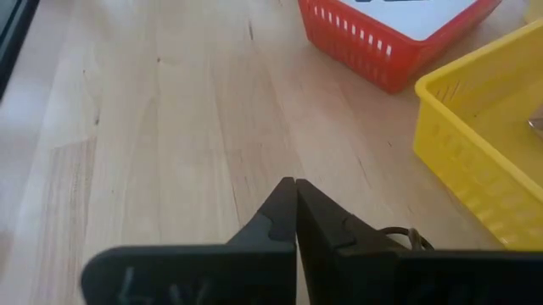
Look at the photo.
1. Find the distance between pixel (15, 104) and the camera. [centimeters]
About 24.6 cm.
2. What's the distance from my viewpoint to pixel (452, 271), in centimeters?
About 3.8 cm.
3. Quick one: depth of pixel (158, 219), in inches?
About 6.8 in.
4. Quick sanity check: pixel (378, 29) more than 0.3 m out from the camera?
No.
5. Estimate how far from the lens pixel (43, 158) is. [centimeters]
About 20.7 cm.
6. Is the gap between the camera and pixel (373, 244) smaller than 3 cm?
No.
